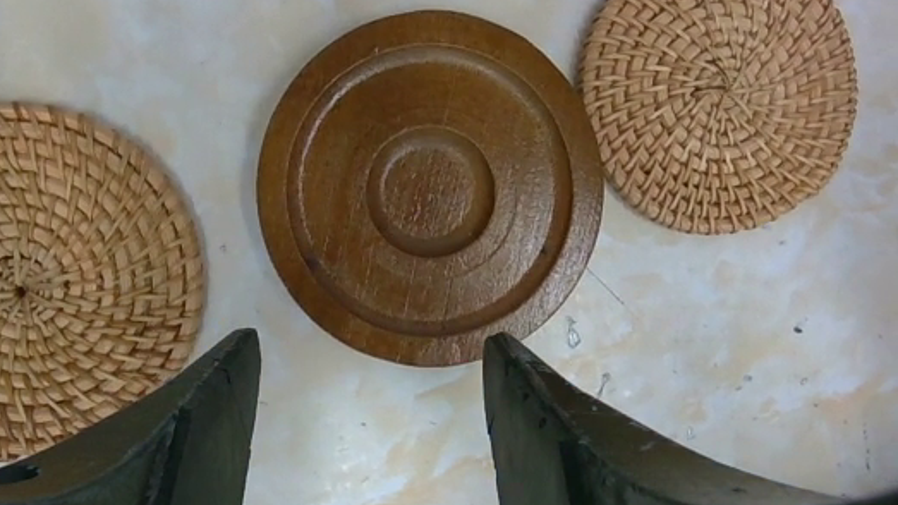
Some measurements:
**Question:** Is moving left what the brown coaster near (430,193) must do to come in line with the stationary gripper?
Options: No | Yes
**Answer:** Yes

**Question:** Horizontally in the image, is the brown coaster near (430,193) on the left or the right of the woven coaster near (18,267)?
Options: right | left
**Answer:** right

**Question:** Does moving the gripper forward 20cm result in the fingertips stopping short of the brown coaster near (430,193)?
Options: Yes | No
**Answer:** No

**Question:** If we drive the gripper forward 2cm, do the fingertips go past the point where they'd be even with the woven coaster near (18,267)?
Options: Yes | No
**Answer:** No

